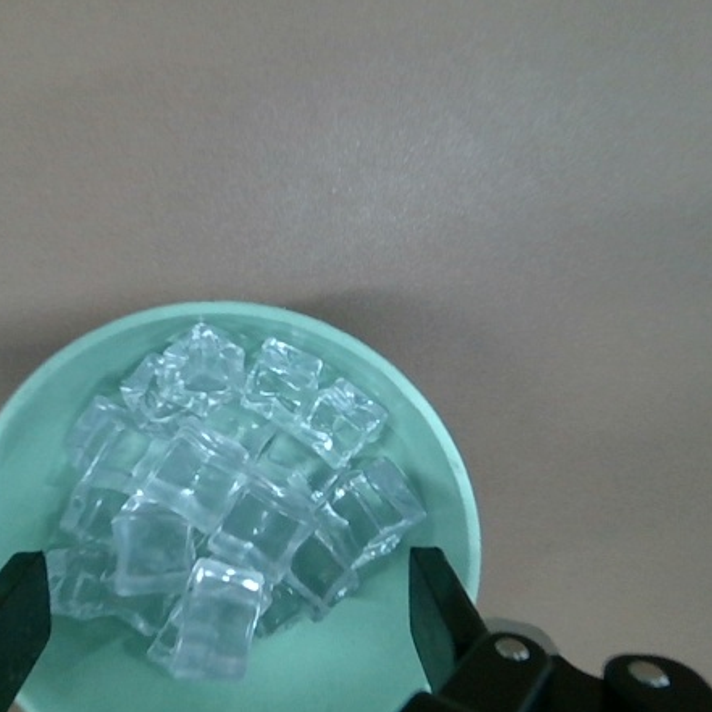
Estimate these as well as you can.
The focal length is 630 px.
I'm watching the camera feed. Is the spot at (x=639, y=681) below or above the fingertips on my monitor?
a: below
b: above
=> a
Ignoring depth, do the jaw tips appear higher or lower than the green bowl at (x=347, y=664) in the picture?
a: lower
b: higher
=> b
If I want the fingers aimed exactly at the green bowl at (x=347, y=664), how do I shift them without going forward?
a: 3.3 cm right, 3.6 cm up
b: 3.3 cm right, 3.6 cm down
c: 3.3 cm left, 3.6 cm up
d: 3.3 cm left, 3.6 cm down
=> b
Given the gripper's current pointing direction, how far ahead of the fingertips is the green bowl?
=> 1.0 cm
